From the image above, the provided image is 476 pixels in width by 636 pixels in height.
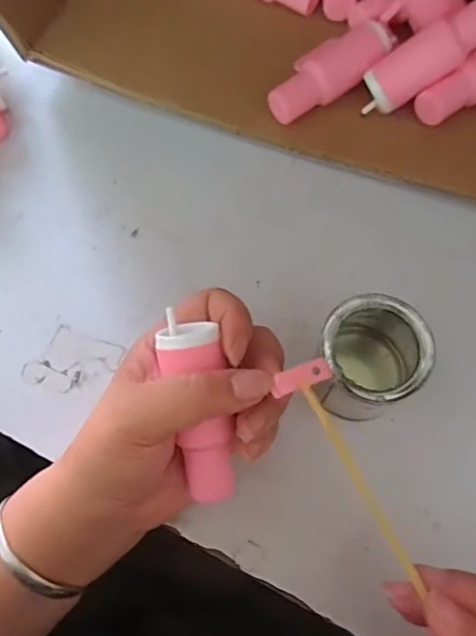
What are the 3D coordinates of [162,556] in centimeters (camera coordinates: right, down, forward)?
(-5.4, 17.0, 36.5)

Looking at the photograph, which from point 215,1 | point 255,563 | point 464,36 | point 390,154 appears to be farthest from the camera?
point 215,1

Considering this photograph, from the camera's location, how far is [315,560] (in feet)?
0.871

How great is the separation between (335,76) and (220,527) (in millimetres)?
275

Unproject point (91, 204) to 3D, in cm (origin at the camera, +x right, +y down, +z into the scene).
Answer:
(-9.6, -7.4, 33.5)

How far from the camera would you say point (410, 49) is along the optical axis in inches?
12.05

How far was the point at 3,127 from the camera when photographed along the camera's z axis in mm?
354

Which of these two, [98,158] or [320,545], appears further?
[98,158]

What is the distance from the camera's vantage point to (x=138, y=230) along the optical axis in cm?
32.9

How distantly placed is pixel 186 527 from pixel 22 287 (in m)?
0.176

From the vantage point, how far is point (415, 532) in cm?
26.5

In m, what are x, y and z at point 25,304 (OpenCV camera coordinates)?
(-0.131, -0.008, 0.316)

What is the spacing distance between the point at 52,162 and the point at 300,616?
0.350m

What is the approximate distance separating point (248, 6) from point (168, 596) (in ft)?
1.444

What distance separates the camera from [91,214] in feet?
1.089

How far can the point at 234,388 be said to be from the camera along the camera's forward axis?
212mm

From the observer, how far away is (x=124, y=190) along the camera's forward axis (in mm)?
337

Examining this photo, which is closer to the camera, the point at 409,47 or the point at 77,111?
the point at 409,47

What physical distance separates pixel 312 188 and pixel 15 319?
20.3cm

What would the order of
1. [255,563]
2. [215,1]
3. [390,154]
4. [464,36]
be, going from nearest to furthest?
[255,563] < [464,36] < [390,154] < [215,1]

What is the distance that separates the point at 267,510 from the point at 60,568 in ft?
0.349

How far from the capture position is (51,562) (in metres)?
0.237

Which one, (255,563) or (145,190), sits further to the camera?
(145,190)
